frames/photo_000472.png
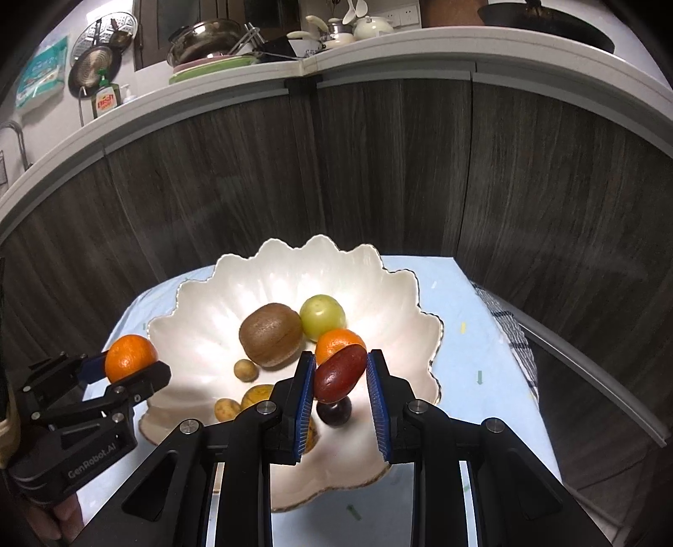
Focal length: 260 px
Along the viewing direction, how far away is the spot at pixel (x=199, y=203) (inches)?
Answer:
17.7 inches.
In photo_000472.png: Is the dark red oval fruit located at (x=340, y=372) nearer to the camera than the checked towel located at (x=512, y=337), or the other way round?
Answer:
The dark red oval fruit.
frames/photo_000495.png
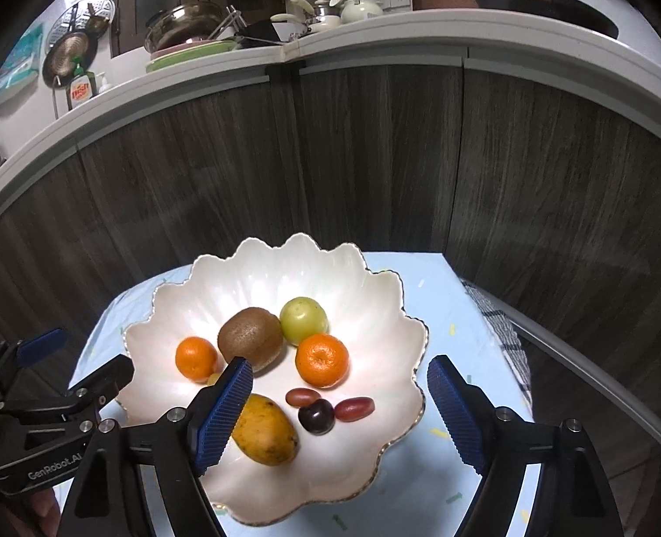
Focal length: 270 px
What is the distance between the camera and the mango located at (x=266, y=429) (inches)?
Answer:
6.7 inches.
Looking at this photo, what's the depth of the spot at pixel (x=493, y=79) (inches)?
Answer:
8.2 inches.
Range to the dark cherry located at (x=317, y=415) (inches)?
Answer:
7.4 inches.
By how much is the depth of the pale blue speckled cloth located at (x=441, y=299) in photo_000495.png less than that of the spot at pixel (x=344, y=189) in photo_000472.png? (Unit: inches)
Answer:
9.7 inches.
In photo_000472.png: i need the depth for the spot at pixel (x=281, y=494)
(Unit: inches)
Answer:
5.0 inches.
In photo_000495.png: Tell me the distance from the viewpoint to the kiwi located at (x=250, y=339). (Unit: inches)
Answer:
8.8 inches.
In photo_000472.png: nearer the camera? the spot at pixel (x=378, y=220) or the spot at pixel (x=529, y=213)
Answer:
The spot at pixel (x=529, y=213).
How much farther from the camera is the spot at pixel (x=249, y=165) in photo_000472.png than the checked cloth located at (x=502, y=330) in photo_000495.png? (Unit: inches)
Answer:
8.7 inches.
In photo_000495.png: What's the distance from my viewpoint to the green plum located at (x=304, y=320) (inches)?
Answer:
9.7 inches.
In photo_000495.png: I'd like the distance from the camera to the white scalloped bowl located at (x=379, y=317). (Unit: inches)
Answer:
9.7 inches.
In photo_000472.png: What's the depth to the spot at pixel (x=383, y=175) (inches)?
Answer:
17.1 inches.
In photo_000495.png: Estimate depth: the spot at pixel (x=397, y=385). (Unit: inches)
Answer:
7.5 inches.
